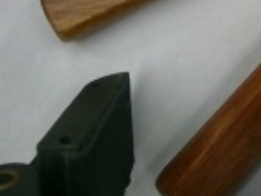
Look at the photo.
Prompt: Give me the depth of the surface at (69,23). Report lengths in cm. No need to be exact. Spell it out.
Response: Eleven centimetres

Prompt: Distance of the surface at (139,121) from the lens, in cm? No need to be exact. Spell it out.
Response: Eleven centimetres

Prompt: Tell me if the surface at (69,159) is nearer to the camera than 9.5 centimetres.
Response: Yep

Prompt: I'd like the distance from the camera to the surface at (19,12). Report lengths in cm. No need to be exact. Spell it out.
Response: Twelve centimetres

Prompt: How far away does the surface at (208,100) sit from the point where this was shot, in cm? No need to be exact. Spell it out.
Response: Eleven centimetres

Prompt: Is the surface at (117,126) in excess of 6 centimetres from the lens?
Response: Yep

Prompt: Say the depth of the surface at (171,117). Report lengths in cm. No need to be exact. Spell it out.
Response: Eleven centimetres

